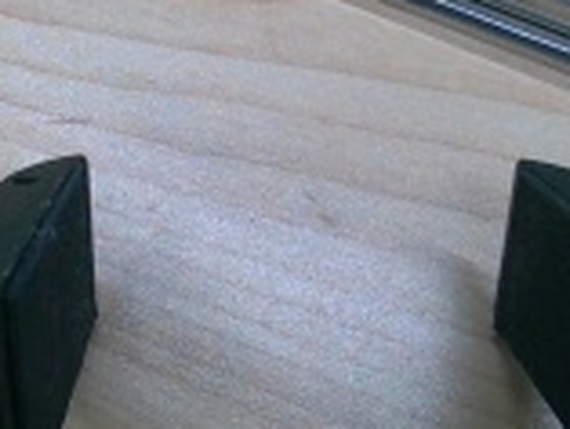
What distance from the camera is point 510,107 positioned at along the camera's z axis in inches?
4.94

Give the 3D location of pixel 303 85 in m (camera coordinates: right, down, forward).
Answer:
(0.003, -0.021, 0.125)

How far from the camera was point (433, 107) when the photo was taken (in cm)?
12.5

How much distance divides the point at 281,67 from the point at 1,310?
0.246 feet

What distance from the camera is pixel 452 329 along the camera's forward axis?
0.354 feet

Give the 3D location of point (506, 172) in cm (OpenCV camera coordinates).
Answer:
(3.3, -0.6, 12.0)

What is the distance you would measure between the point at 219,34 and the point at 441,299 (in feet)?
0.183

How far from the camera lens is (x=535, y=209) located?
8.8 cm

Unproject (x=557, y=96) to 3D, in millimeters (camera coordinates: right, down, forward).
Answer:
(43, -19, 127)

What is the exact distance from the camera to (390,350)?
0.347ft

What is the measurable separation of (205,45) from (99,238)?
38mm

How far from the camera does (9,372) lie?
0.064m

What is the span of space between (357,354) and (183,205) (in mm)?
32

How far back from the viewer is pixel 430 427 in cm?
10.1

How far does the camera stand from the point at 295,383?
4.05 inches

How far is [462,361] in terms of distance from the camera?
0.106 m
